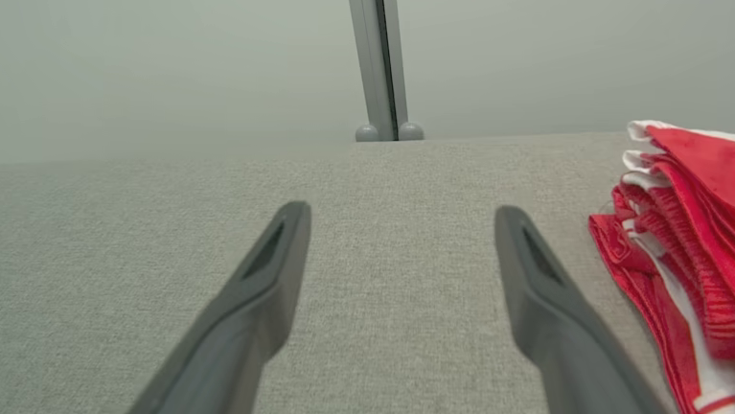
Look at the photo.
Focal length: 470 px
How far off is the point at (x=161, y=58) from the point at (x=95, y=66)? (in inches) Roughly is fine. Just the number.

5

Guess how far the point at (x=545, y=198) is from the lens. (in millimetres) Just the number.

332

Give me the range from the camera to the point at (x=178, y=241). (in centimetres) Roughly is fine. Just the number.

35

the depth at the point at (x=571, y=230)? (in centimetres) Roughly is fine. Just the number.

30

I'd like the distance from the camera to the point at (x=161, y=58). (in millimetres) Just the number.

755

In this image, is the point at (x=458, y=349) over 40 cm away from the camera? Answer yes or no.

no

